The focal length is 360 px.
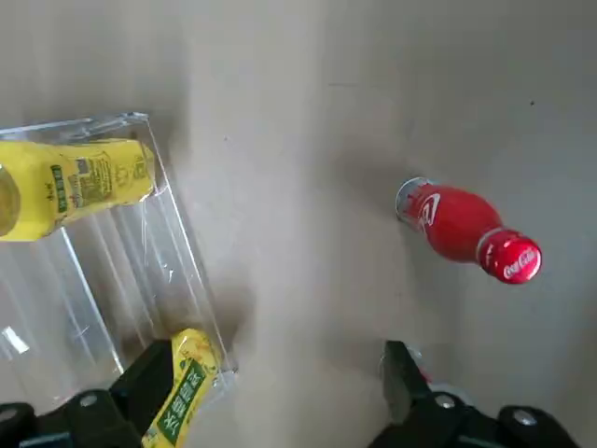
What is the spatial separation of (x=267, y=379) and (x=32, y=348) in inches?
11.23

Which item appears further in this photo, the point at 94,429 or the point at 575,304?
the point at 575,304

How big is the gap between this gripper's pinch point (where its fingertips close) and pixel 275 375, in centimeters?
30.3

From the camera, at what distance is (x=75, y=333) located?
42.4 cm

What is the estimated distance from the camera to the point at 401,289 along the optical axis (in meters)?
0.40

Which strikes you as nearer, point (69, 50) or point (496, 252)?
point (496, 252)

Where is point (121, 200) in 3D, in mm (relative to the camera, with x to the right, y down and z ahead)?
(-157, -26, 316)

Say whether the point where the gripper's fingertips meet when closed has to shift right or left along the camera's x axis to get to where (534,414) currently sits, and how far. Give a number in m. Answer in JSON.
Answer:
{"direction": "right", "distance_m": 0.066}

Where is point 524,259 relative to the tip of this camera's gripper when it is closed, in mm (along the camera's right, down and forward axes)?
(128, -35, 35)

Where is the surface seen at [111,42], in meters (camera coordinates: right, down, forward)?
(-0.182, -0.181, 0.347)

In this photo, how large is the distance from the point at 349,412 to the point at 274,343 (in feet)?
0.42

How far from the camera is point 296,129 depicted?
1.181 ft

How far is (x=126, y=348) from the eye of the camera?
42.8 cm

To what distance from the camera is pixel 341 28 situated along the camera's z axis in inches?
13.20

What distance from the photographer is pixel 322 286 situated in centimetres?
40.1

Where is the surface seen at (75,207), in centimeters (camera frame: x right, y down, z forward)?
(-15.4, -1.5, 24.6)

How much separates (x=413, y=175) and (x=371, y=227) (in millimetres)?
68

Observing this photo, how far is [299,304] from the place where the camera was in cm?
40.7

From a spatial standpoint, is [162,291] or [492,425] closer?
[492,425]

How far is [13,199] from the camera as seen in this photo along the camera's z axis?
20.3 centimetres

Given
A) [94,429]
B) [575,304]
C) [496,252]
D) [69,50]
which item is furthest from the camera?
[575,304]

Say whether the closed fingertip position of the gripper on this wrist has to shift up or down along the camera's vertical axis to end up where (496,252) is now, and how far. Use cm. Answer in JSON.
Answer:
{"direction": "up", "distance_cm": 3.8}

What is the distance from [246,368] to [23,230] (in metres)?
0.29

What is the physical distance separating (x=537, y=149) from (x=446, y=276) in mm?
155

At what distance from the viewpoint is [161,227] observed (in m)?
0.39

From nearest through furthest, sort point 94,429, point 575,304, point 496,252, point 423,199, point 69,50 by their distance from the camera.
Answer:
point 94,429, point 496,252, point 423,199, point 69,50, point 575,304

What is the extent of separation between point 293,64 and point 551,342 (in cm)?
41.1
